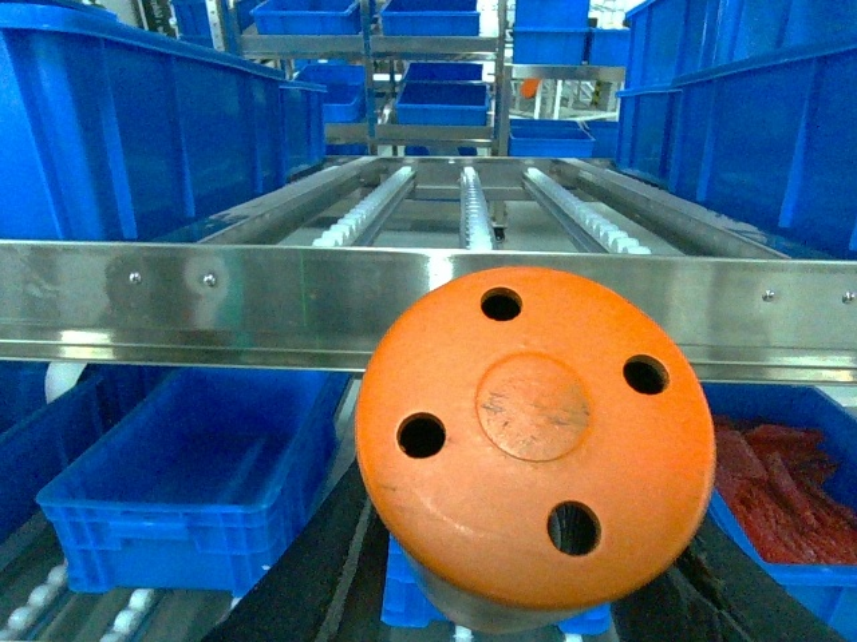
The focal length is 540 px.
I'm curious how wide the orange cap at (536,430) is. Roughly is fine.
4 cm
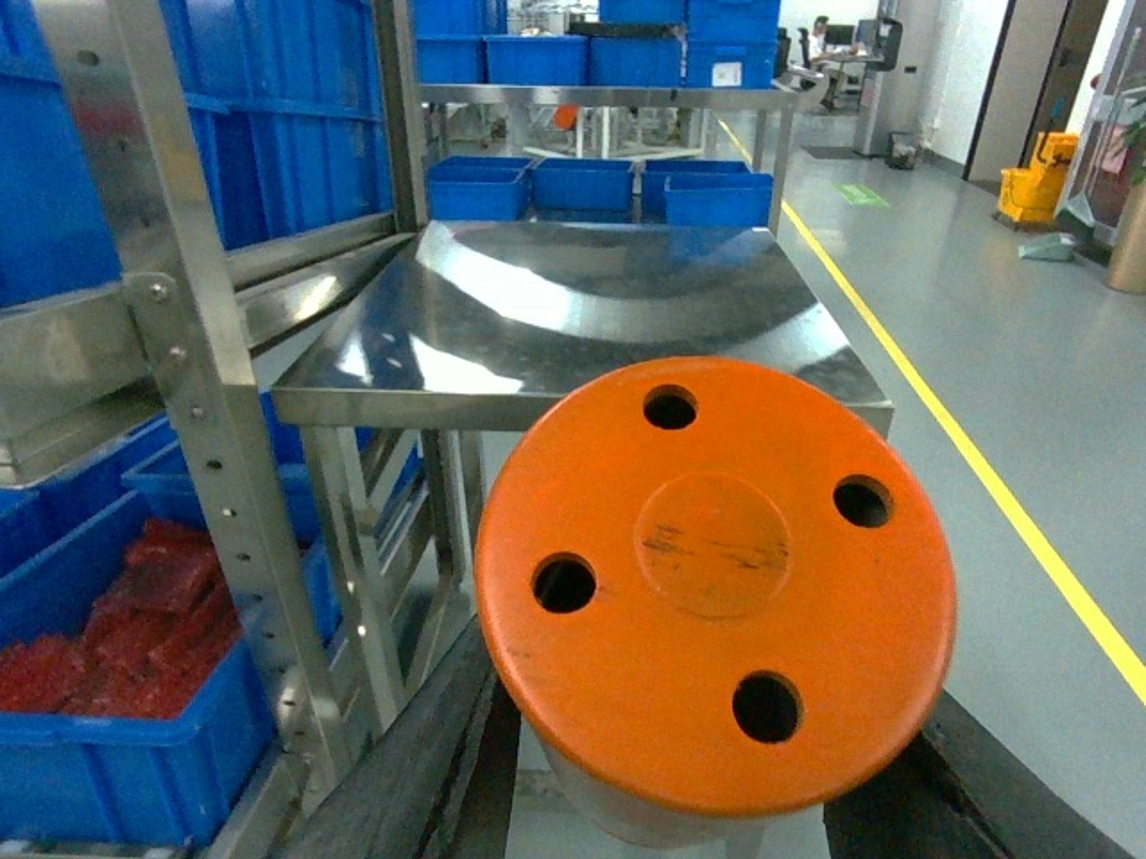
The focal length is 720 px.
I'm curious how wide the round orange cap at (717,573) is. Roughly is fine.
4 cm
